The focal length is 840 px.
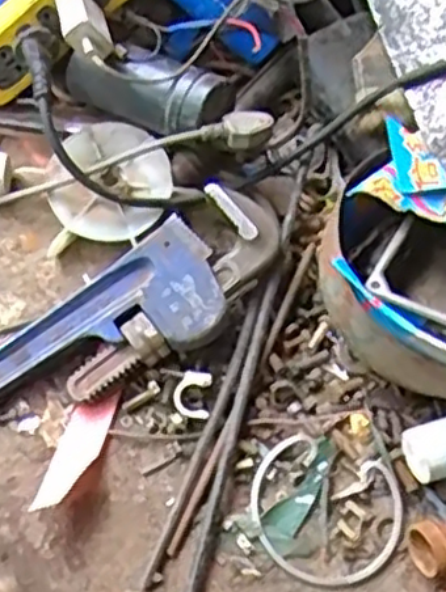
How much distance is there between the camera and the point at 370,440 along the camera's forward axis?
1.943 feet

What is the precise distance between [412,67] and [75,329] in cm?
30.5

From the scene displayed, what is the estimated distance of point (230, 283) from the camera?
600 millimetres

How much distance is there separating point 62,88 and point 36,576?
15.04 inches

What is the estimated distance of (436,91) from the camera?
0.601 m

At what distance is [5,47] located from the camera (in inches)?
24.95

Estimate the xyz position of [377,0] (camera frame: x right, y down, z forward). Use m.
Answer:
(0.115, -0.222, 0.635)

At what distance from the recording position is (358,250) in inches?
23.67

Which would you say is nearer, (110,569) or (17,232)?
(110,569)

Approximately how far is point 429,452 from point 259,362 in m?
0.124

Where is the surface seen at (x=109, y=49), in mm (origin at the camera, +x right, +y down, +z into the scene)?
(-83, -181, 603)

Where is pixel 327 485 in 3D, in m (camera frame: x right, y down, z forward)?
(0.067, 0.124, 0.581)

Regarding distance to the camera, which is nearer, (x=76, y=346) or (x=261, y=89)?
(x=76, y=346)

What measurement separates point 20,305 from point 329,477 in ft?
0.833

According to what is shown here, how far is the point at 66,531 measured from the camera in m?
0.564

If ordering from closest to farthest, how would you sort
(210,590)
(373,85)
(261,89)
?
(210,590) < (373,85) < (261,89)

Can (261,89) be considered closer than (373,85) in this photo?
No

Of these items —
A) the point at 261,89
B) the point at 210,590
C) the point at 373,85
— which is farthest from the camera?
the point at 261,89

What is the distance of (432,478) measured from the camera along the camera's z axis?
55.9 cm

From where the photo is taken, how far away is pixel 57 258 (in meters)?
0.639

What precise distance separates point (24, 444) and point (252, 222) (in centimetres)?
22.6

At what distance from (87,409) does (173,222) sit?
0.146 metres

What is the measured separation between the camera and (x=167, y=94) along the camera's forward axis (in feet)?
2.006
